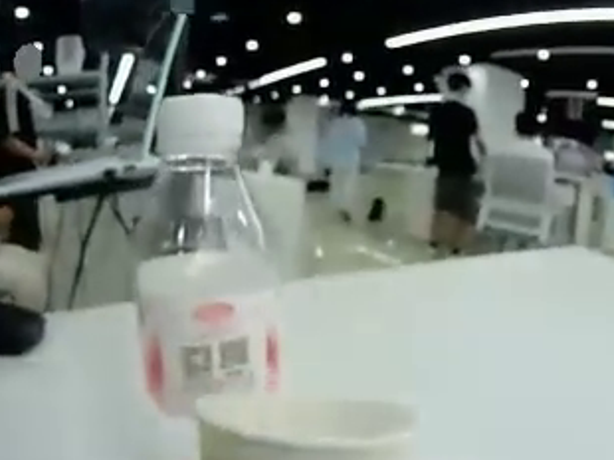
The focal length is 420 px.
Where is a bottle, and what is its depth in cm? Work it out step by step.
Position in the image: (206, 282)
Edge pixels: (138, 261), (264, 245)
Size in pixels = sqrt((264 - 138)**2 + (261 - 245)**2) = 127 px
Actual size ~ 4.6 cm
Distance = focal length * actual size / size in pixels = 420 * 4.6 / 127 = 15.2 cm
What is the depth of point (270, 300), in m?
0.156
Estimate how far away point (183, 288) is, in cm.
13.7
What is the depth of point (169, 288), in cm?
13.7
